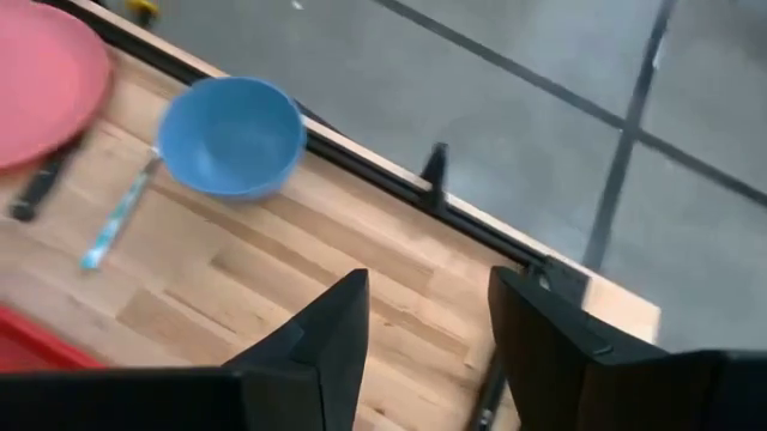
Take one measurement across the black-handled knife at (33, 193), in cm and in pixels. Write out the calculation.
Actual size ≈ 9.8 cm
Opposite edges: (17, 220), (64, 144)
Apparent size = √((64 − 17)² + (220 − 144)²) = 89 px
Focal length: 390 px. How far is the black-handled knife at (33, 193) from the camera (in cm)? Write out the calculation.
Distance = focal length × actual size / apparent size = 390 × 9.8 / 89 = 42.9 cm
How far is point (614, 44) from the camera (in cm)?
201.6
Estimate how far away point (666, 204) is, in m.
1.68
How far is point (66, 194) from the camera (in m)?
0.43
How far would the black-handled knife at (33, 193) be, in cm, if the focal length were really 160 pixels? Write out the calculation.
Distance = focal length × actual size / apparent size = 160 × 9.8 / 89 = 17.6 cm
